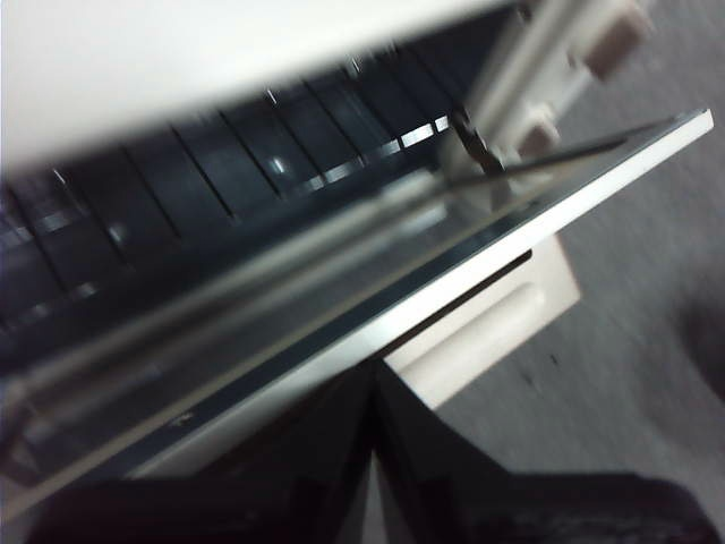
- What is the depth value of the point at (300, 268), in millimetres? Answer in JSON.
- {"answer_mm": 260}
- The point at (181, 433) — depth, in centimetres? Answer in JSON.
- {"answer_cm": 10.9}
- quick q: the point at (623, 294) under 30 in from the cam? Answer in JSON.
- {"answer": true}
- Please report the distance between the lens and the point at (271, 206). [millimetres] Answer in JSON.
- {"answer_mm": 256}
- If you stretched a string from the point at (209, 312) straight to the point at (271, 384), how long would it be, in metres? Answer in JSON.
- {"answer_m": 0.143}
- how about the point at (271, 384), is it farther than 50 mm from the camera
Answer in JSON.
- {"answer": true}
